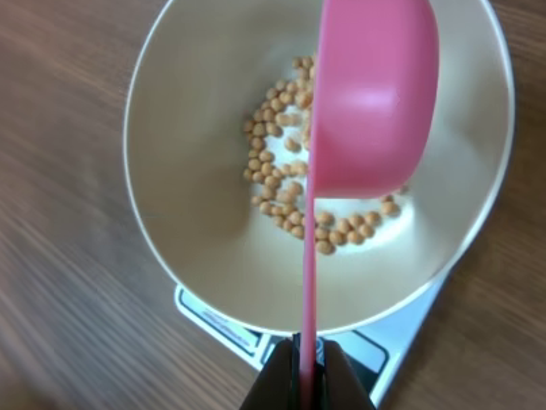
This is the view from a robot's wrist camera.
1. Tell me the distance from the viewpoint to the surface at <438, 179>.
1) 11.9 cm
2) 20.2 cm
2
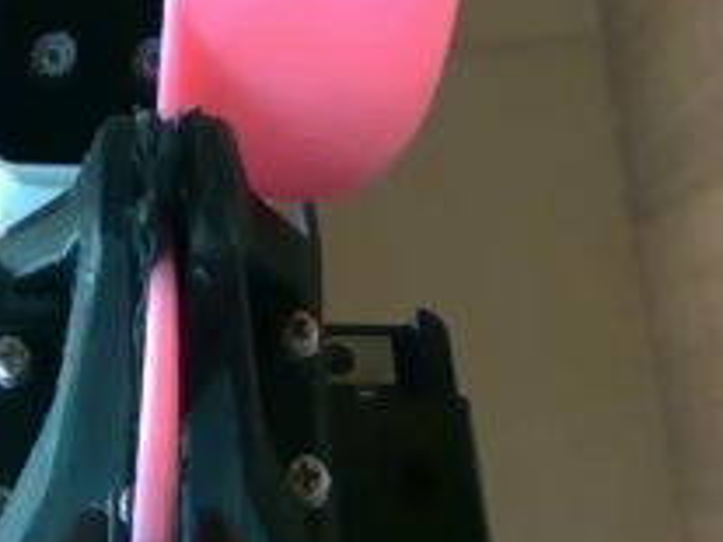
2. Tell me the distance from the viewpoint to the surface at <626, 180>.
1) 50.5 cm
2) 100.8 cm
2
